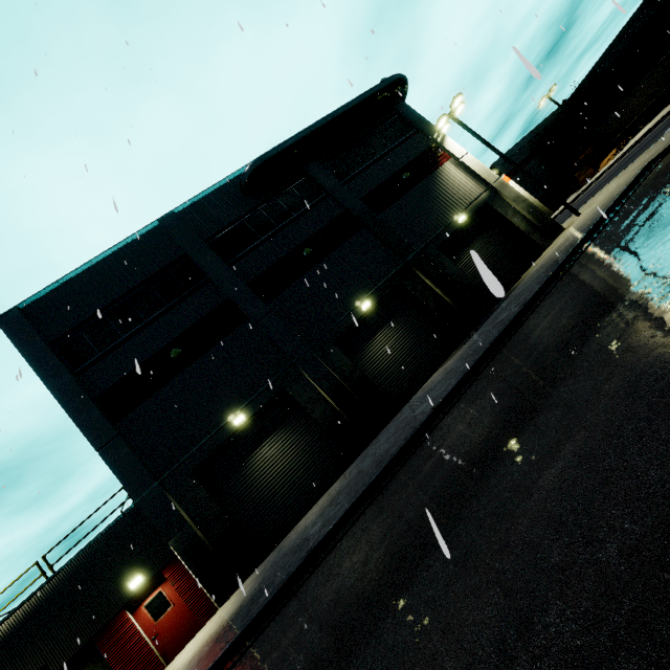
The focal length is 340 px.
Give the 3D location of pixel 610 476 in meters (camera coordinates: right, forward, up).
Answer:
(2.55, 3.09, -1.31)

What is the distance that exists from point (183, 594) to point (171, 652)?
173cm

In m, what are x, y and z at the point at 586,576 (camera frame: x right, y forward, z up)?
(1.90, 2.53, -1.82)

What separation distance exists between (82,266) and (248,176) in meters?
9.01

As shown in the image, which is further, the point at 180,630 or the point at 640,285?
the point at 180,630

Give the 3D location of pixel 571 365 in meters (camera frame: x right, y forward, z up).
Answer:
(3.91, 5.55, -0.51)

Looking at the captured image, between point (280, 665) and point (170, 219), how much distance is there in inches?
695

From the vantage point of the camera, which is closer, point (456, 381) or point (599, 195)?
point (456, 381)

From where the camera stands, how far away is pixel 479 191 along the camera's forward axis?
66.0 feet

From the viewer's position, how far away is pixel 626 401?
3.75 m

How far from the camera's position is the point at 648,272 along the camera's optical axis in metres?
6.03

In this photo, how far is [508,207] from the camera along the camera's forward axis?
65.4ft

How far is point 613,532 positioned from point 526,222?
68.7 feet

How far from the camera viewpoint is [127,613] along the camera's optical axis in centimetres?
1170

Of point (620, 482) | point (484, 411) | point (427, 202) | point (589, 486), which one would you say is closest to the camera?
point (620, 482)

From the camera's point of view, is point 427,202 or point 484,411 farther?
point 427,202

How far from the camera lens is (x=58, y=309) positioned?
1497 centimetres

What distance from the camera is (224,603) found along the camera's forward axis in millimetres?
11922

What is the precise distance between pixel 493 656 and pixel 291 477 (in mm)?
12314

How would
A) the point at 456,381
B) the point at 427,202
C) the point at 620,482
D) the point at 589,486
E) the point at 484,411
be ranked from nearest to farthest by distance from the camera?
the point at 620,482 < the point at 589,486 < the point at 484,411 < the point at 456,381 < the point at 427,202

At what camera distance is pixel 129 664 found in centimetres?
1126

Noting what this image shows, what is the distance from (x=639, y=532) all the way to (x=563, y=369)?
370 cm

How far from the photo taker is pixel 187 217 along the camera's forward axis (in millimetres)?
17281
